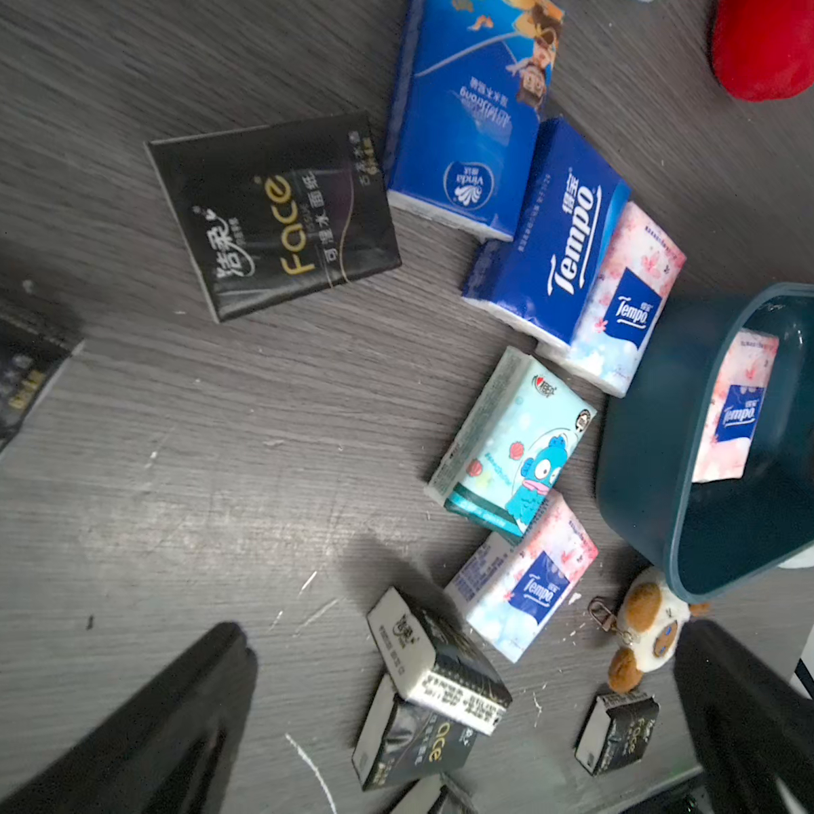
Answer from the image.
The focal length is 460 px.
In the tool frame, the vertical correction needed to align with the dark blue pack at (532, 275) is 4.6 cm up.
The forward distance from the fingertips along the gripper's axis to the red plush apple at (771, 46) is 20.6 cm.
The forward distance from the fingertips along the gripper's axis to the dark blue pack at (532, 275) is 11.9 cm.
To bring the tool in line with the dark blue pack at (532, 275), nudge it right.
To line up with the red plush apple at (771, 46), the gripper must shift right.
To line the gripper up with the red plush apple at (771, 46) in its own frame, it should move 15.5 cm to the right and 12.9 cm up.
